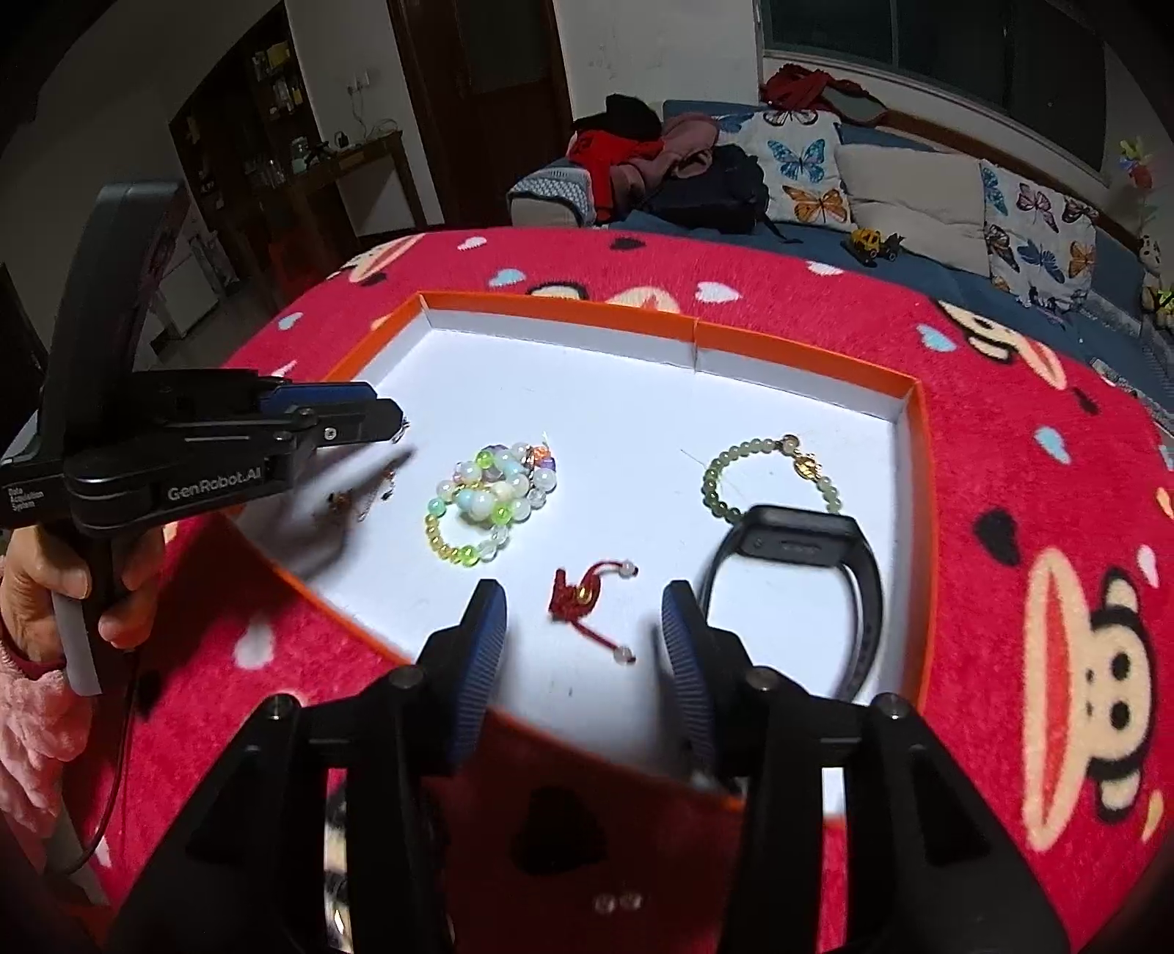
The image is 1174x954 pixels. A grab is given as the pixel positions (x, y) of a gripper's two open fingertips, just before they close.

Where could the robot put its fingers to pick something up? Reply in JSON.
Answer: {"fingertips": [[460, 548], [534, 427]]}

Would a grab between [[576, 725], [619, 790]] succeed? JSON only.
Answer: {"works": false, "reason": "finger_hits_object"}

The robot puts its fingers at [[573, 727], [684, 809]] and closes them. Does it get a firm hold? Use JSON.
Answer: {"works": false, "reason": "finger_hits_object"}

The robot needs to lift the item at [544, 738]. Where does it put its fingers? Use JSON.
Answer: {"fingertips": [[580, 793], [613, 721]]}

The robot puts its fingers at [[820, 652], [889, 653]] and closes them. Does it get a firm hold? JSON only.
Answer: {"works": false, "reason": "blocked"}

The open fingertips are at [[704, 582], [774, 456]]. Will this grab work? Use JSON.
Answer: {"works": false, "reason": "slips"}

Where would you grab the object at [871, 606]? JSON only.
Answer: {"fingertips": [[784, 617], [849, 501]]}

